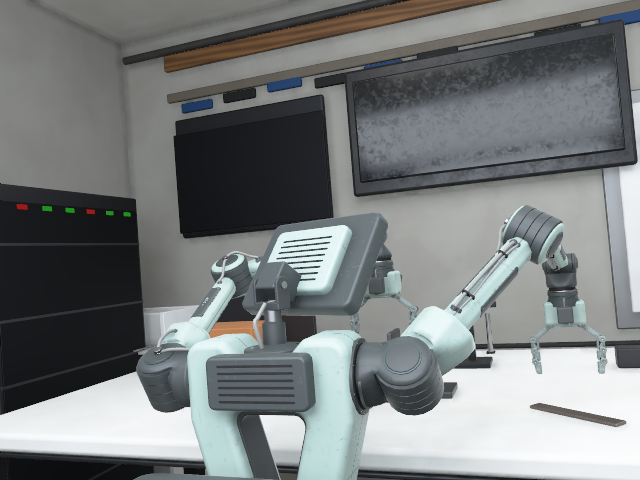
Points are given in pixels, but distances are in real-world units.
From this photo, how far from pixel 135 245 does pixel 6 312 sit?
84.5 centimetres

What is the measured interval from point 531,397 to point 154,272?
2.794 metres

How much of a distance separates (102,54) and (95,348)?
1976 mm

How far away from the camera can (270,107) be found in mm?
3445

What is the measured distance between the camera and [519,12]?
9.825ft

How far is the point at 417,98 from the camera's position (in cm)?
305.8

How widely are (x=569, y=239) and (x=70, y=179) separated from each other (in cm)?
272.8

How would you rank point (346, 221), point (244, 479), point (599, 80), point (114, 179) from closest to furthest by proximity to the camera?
point (244, 479)
point (346, 221)
point (599, 80)
point (114, 179)

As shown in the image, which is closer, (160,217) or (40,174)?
(40,174)

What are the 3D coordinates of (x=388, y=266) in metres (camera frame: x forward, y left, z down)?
(1.283, -0.151, 0.058)

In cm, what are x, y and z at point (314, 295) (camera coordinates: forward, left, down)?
(95.2, 0.9, 9.1)

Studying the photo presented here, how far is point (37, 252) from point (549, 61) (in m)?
2.505

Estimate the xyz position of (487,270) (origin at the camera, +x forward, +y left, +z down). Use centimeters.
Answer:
(95.0, -27.3, 5.0)

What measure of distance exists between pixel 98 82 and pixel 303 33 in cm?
132.5

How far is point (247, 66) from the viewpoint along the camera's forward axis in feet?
11.590

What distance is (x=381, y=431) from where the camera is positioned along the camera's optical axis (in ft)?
4.229

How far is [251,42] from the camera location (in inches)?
137.43

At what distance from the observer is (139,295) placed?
3.015 m

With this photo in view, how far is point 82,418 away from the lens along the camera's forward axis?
162.8 centimetres

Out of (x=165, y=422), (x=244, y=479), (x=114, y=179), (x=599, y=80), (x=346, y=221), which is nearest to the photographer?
(x=244, y=479)

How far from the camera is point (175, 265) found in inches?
145.71

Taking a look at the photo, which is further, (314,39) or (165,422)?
(314,39)

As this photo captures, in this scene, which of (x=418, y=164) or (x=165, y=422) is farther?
(x=418, y=164)
